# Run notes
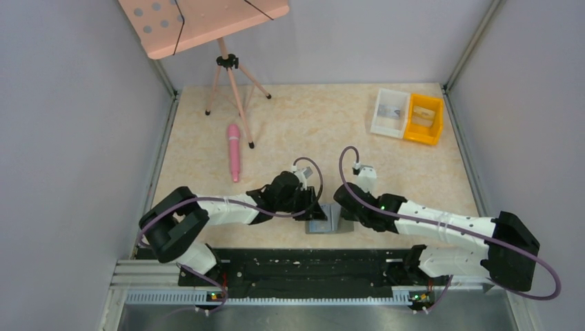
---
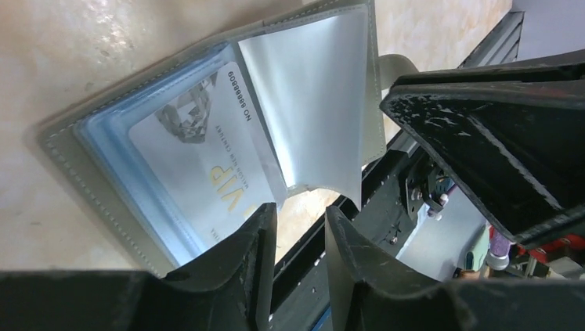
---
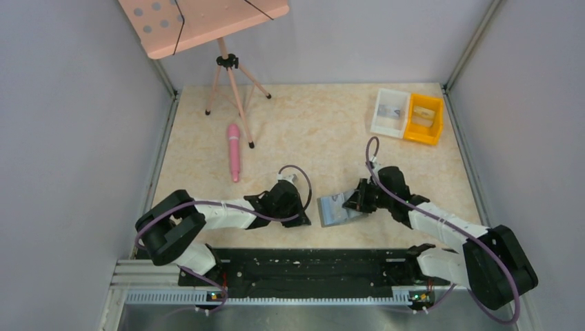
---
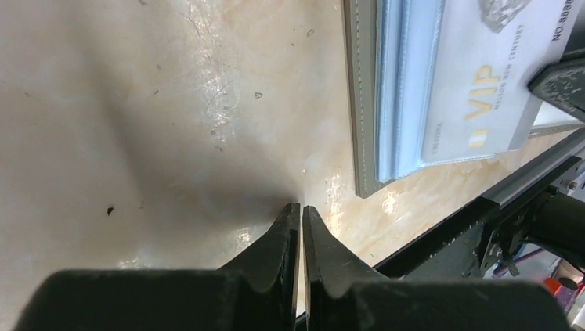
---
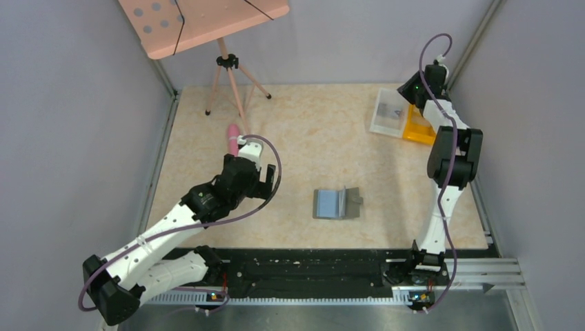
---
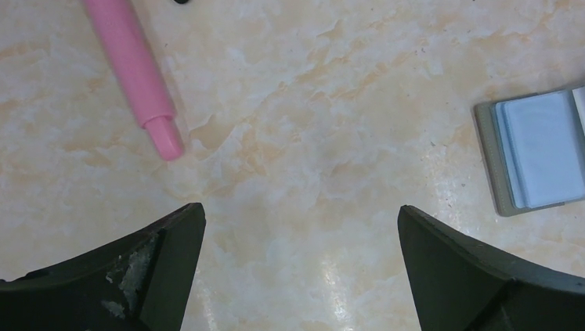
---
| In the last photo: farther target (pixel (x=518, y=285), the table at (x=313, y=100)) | The table at (x=313, y=100) |
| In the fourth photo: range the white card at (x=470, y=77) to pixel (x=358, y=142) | 56 millimetres |
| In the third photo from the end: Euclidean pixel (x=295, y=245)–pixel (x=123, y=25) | 73 millimetres |
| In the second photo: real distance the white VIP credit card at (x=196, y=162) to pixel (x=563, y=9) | 610 millimetres |
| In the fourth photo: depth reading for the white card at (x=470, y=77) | 148 millimetres |
